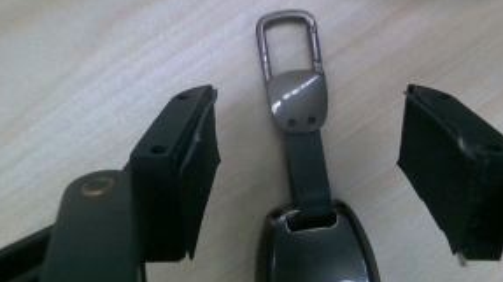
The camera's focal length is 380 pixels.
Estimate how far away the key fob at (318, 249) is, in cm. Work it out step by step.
Real size ≈ 3.5 cm
Opposite edges: (258, 249), (370, 249)
Apparent size = 370 - 258 = 112 px
Distance = focal length * real size / apparent size = 380 * 3.5 / 112 = 11.9 cm
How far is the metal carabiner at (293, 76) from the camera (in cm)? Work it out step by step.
Real size ≈ 4.3 cm
Opposite edges: (283, 10), (303, 131)
Apparent size = sqrt((303 - 283)^2 + (131 - 10)^2) = 123 px
Distance = focal length * real size / apparent size = 380 * 4.3 / 123 = 13.3 cm
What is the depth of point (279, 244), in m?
0.116
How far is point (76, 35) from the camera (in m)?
0.129
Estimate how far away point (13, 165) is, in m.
0.126
